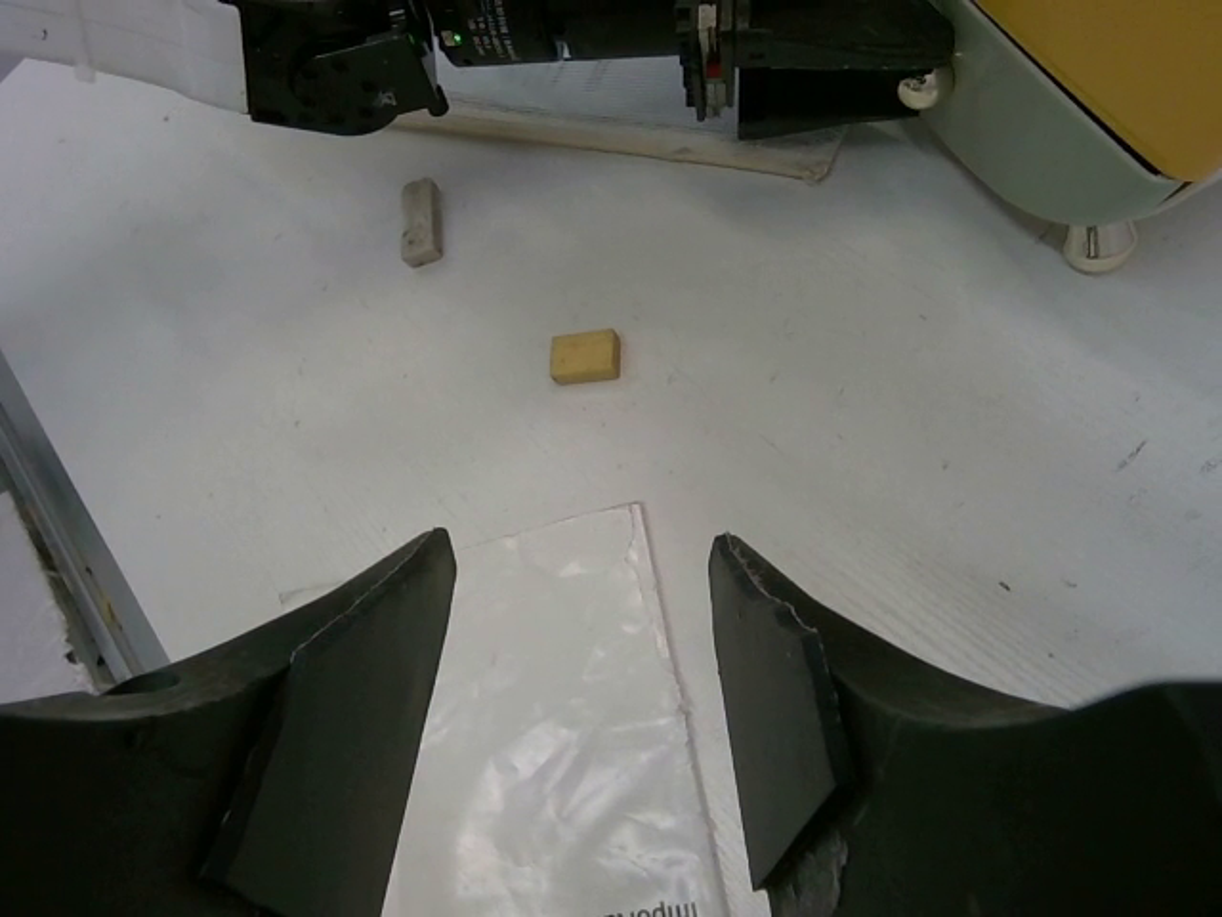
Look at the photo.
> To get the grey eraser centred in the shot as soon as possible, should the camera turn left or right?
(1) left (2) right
(1) left
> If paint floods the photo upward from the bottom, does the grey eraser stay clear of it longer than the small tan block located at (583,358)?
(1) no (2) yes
(2) yes
